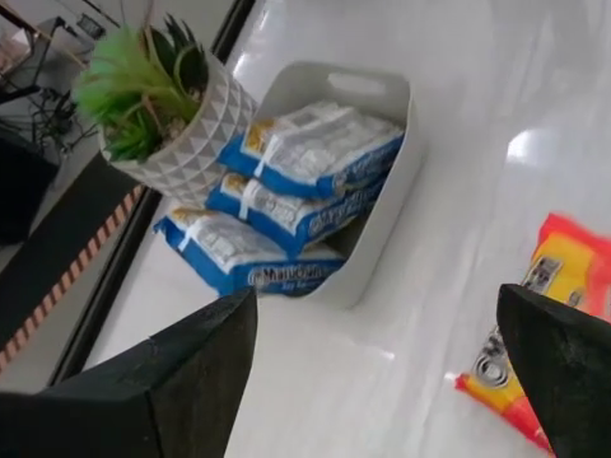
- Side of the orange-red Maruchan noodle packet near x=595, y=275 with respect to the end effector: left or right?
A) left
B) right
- B) right
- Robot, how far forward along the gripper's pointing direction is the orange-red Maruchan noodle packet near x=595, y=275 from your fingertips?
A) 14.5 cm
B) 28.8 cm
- A) 14.5 cm
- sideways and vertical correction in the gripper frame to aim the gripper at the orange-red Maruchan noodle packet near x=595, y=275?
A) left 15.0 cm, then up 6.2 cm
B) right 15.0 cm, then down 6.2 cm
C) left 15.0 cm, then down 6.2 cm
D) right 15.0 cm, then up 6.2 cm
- B) right 15.0 cm, then down 6.2 cm
